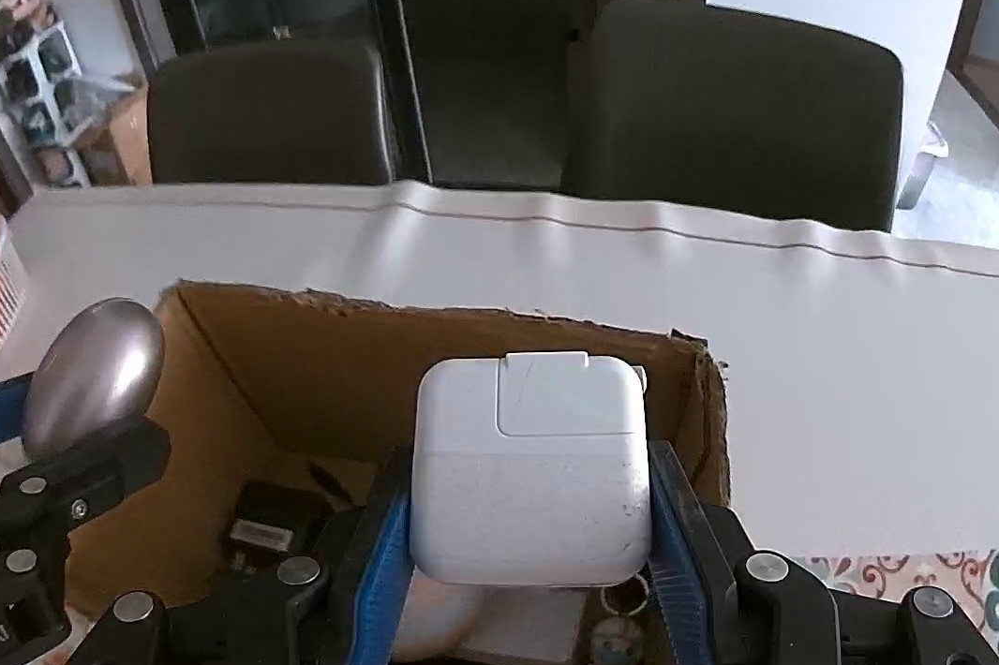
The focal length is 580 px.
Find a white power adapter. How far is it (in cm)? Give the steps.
Pixel: (532, 472)
Edges: (412, 470), (649, 470)
Size in the image = 649 - 412 = 237 px
Physical size ≈ 4.3 cm
Distance = focal length * physical size / size in the image = 580 * 4.3 / 237 = 10.5 cm
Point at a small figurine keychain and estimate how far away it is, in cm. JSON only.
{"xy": [607, 659], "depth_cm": 22.3}
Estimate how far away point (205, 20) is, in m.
1.36
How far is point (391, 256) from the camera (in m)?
0.46
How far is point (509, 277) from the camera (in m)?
0.43
